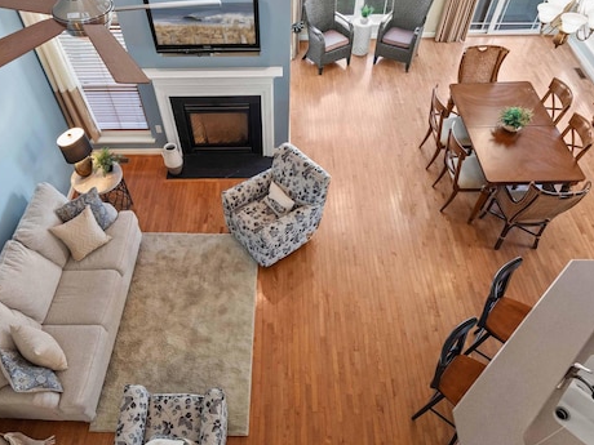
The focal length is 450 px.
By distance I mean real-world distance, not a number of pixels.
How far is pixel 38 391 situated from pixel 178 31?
3452 mm

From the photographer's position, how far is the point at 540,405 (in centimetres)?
258

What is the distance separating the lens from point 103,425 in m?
3.49

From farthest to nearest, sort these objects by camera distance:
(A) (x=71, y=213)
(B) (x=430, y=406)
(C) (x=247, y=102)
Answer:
(C) (x=247, y=102), (A) (x=71, y=213), (B) (x=430, y=406)

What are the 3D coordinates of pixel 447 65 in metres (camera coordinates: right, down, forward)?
(2.27, -2.39, 7.11)

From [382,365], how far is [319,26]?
5.05 metres

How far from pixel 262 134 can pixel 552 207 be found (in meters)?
3.13

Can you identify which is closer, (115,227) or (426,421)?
(426,421)

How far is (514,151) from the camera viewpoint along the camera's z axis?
463cm

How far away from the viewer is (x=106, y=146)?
5.57 meters

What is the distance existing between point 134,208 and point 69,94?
1.42 meters

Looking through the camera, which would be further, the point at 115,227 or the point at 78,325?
the point at 115,227

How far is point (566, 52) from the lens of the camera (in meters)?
7.35

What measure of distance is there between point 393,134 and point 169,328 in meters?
3.78

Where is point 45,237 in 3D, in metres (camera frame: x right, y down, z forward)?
(-2.28, 0.14, 3.93)

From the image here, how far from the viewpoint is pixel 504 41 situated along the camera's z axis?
7.59 m

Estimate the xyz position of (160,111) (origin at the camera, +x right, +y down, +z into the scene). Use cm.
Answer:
(-158, -128, 517)

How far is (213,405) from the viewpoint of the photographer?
3199 millimetres

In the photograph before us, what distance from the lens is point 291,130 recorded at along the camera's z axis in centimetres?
604

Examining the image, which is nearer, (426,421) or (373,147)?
(426,421)

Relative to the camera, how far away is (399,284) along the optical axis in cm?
448

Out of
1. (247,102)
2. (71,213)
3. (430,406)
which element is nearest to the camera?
(430,406)

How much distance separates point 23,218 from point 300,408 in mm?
2988
